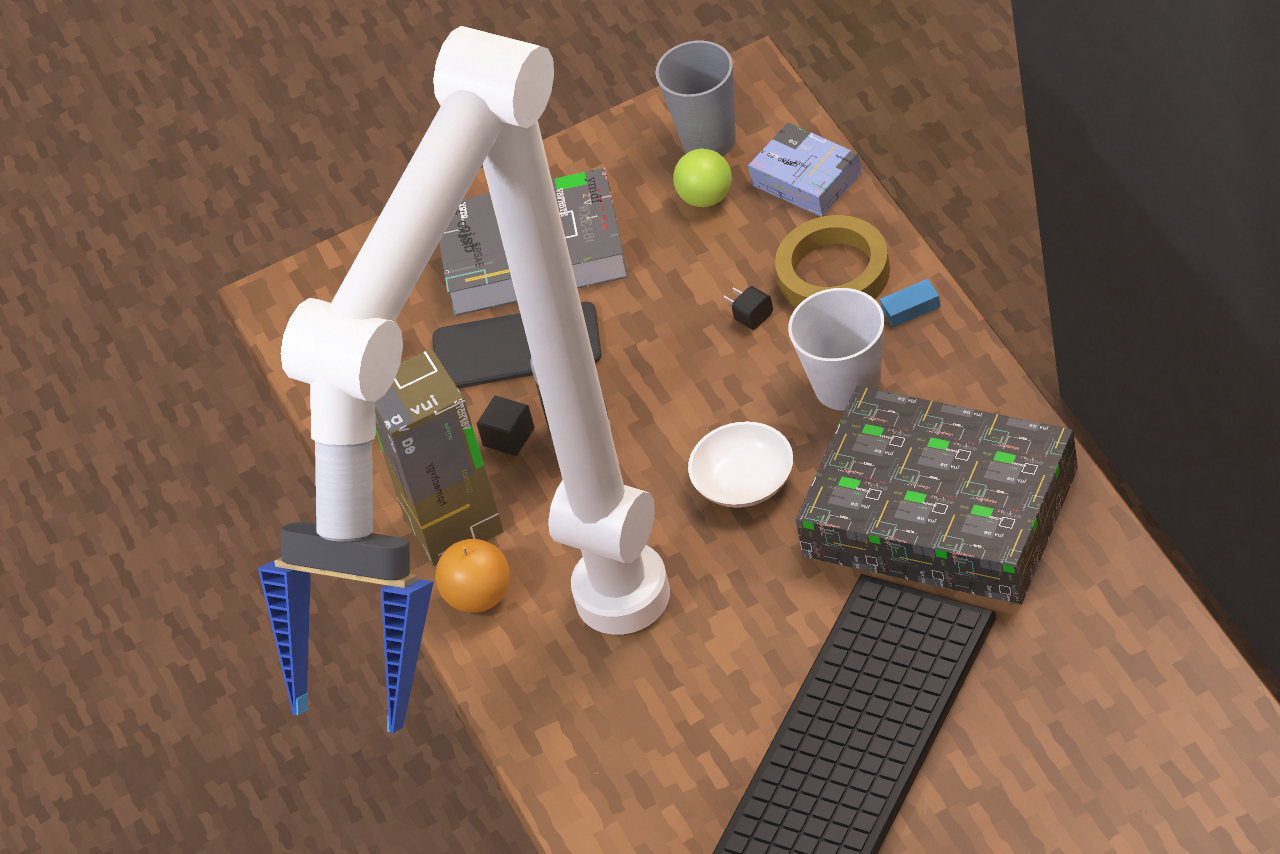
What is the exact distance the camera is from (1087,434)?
472.0 centimetres

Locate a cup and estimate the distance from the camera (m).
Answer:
(699, 94), 3.947 m

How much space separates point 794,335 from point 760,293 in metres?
0.118

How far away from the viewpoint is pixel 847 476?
12.063 feet

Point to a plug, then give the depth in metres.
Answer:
[751, 307], 3.862 metres

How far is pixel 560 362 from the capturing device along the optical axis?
3418mm

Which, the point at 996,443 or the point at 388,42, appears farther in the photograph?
the point at 388,42

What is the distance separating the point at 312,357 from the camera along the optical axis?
10.386 feet

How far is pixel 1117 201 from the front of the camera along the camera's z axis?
13.908 ft

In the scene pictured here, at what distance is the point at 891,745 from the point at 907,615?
0.138m

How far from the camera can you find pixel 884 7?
521.4cm

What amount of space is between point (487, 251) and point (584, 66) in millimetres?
1314

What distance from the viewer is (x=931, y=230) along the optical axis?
495.9 centimetres

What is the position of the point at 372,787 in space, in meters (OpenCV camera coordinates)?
(-0.298, 0.401, 4.561)

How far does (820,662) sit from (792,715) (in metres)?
0.060

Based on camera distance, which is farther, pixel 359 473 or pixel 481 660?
pixel 481 660

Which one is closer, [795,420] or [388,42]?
[795,420]

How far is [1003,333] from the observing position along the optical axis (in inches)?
190.44

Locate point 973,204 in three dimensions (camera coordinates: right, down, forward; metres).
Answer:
(0.405, -0.270, 4.975)
